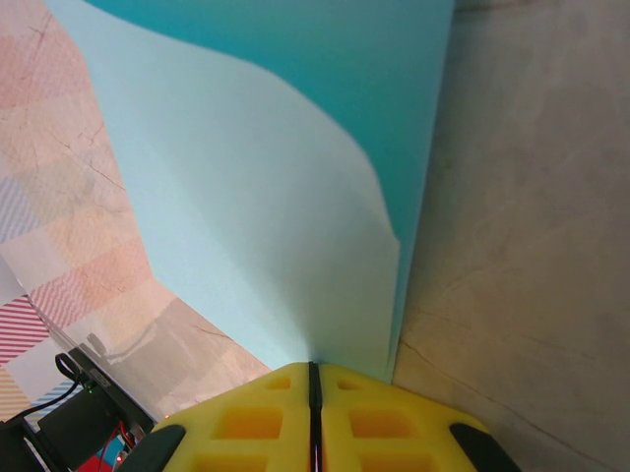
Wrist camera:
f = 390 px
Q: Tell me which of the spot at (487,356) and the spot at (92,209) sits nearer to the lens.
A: Closer: the spot at (487,356)
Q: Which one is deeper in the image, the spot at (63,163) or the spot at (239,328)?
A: It's the spot at (63,163).
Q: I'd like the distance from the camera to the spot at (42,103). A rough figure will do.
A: Around 131mm.
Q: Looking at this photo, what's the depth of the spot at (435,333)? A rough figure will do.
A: I'd say 63mm.
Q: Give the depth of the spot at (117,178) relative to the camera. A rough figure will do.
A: It's about 119mm away.
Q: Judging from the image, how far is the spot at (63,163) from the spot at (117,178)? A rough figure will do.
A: Straight line: 47mm.
